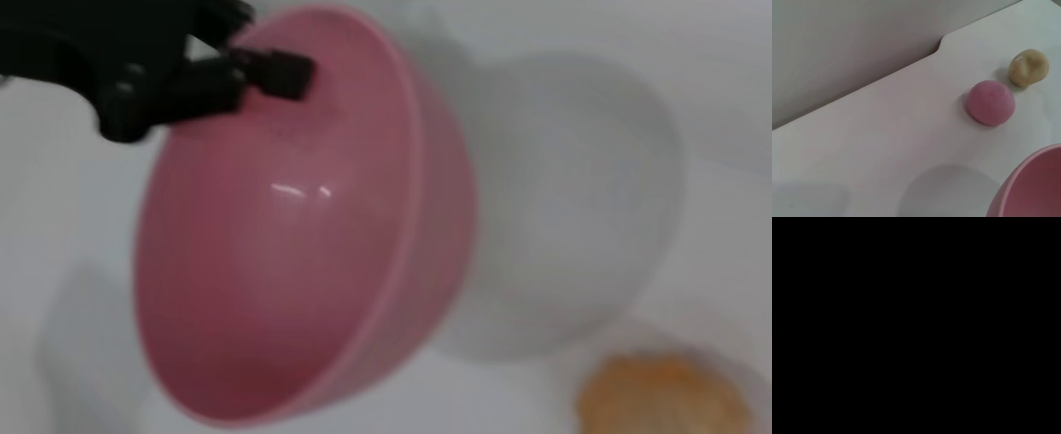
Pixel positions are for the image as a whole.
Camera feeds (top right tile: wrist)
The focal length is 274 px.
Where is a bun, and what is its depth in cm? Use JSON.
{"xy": [1029, 67], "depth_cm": 43.0}
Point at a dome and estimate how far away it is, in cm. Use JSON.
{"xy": [991, 102], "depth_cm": 36.2}
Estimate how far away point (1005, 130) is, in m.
0.39
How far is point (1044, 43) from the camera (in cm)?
55.3
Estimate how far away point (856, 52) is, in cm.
35.5
